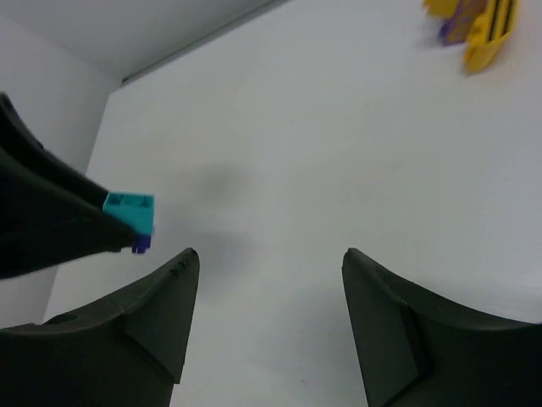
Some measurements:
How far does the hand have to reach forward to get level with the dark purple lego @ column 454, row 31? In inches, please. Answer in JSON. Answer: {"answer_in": 7.7}
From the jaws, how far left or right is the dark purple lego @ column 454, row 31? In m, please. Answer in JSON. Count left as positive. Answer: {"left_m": -0.147}
